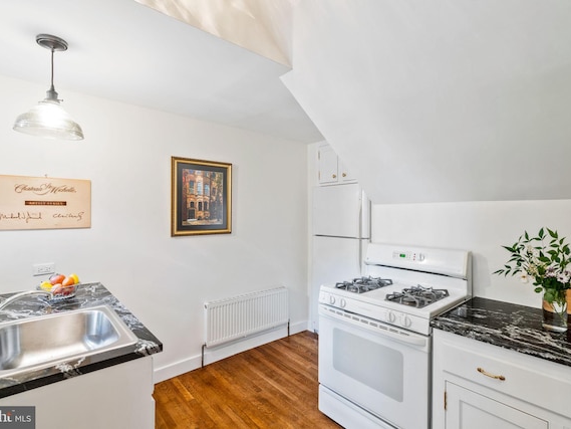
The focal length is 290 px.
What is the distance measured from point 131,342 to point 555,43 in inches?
82.1

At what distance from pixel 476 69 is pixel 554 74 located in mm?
302

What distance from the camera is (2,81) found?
1.87m

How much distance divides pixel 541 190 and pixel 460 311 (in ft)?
2.92

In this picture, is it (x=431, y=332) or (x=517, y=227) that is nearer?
(x=431, y=332)

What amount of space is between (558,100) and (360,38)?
970 mm

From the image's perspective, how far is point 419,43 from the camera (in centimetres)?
138

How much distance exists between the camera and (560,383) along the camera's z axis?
3.92 ft

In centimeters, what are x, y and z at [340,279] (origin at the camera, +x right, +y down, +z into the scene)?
(60, 71, 314)

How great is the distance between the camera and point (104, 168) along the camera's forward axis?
2.25m

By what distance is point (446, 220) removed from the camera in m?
2.20

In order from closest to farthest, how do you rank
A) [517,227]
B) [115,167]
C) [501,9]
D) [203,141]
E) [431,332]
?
[501,9] < [431,332] < [517,227] < [115,167] < [203,141]

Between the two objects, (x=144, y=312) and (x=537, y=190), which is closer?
(x=537, y=190)

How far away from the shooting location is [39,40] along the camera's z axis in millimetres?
1470

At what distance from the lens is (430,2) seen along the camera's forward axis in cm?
124

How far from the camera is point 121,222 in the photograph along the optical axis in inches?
91.6

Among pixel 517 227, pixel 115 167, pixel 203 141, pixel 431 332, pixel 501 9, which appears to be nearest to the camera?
pixel 501 9

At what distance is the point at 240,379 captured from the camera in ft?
8.34

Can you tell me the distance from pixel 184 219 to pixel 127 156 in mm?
689

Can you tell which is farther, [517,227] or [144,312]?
[144,312]

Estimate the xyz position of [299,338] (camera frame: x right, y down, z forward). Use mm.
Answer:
(163, 1435, 3375)

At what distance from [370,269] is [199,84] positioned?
1998 millimetres

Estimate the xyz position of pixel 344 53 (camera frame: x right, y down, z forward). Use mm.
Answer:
(328, -888, 1609)
